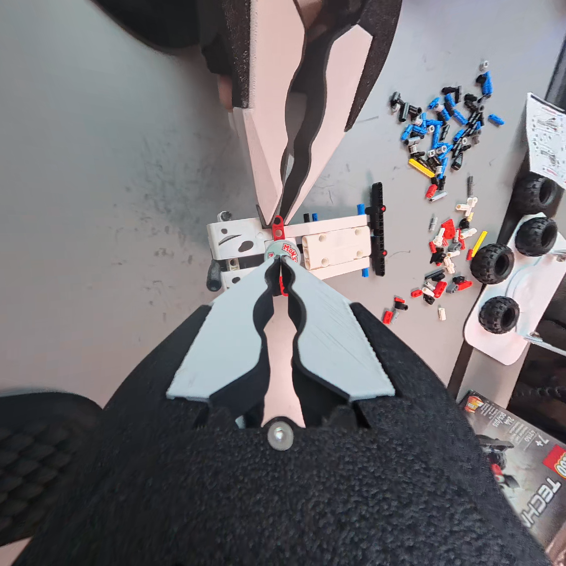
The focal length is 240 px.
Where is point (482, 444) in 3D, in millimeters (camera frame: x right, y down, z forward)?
(280, 227, 333)

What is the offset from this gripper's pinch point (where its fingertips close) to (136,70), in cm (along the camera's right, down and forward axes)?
(-11.1, -14.7, 2.7)

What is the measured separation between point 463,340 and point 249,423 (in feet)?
1.098

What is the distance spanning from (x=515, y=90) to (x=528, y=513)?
0.510m

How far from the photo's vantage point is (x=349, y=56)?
4.56 inches

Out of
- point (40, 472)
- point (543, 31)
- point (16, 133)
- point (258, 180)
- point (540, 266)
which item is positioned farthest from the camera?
point (540, 266)

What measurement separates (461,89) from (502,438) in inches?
17.75

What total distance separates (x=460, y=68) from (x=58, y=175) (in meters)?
0.415

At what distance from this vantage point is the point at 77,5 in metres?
0.163

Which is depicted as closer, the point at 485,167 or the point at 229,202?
the point at 229,202

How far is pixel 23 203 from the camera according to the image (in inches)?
6.81

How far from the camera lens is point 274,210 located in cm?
14.7

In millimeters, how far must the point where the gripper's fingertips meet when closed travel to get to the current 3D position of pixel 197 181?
118

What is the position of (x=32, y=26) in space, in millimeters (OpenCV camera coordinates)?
(-167, -170, 158)

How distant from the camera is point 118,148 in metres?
0.185

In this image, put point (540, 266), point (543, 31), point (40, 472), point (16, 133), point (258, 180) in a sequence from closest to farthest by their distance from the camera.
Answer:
1. point (258, 180)
2. point (16, 133)
3. point (40, 472)
4. point (543, 31)
5. point (540, 266)

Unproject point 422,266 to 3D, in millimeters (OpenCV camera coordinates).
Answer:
(182, -21, 309)

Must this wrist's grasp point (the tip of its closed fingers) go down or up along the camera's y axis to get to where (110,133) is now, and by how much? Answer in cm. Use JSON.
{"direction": "up", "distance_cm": 10.0}

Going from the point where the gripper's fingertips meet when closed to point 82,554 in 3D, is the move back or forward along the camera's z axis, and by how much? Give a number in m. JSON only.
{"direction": "back", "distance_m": 0.115}

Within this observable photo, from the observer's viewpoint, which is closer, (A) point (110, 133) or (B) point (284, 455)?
(B) point (284, 455)

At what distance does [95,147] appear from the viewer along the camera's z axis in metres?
0.180

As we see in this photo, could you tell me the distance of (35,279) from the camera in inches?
7.23

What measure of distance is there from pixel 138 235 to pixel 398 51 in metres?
0.314

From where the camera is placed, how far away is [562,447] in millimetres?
288

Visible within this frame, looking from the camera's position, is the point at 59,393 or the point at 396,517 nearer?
the point at 396,517

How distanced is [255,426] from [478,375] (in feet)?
1.231

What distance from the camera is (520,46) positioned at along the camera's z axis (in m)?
0.291
